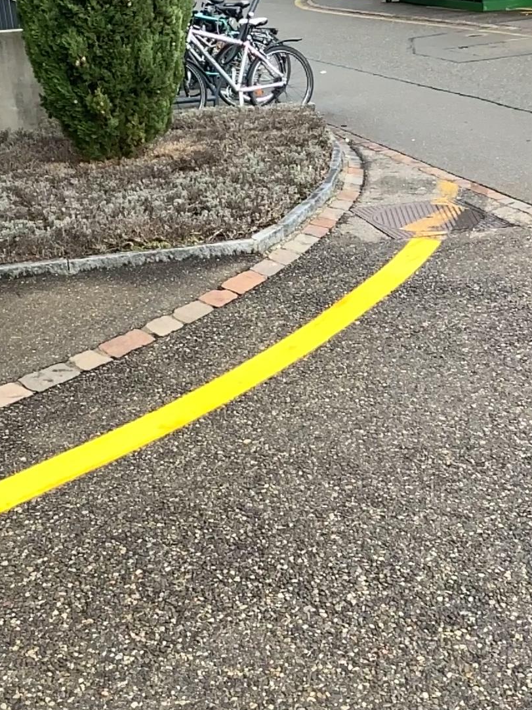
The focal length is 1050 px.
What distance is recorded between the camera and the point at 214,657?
2362 millimetres

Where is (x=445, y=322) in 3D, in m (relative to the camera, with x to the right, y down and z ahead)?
(0.72, -0.13, 4.22)

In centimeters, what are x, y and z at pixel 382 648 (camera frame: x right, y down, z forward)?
(26, 65, 238)

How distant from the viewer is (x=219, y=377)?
3780mm

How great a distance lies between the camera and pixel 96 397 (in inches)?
144

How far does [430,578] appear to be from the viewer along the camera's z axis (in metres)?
2.62

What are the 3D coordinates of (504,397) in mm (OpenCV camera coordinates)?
(813, 142, 3583)

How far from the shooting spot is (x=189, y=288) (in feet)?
15.1

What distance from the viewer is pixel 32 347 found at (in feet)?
13.3

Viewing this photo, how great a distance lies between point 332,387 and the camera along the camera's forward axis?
12.1 feet

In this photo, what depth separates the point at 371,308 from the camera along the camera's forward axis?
436cm

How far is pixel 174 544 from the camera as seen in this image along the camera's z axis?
9.20 feet
